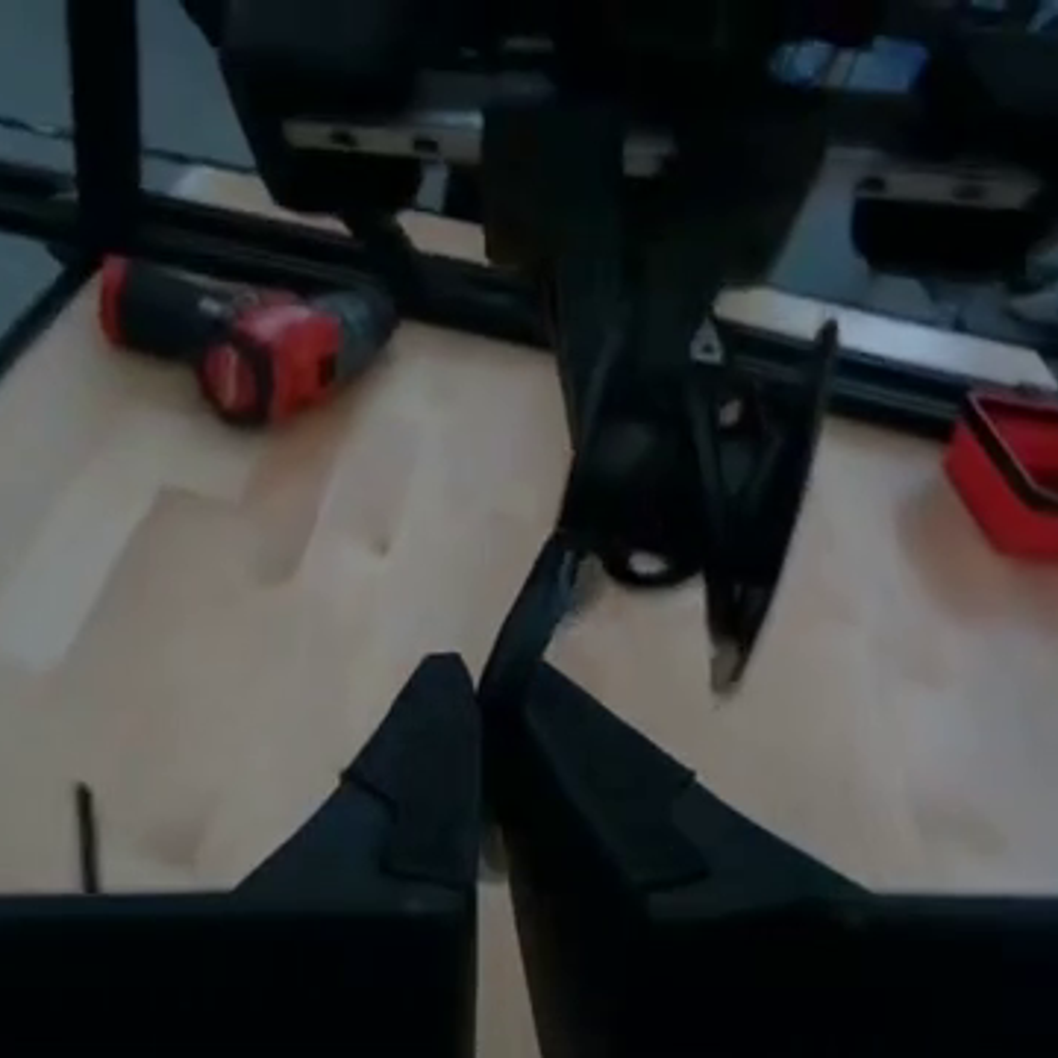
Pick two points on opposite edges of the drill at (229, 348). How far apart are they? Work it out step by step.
True size ~ 16.4 cm
Endpoints: (106, 333), (368, 365)
Apparent size = sqrt((368 - 106)**2 + (365 - 333)**2) = 264 px
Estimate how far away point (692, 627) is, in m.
0.50
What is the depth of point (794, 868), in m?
0.06
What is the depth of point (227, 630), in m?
0.44
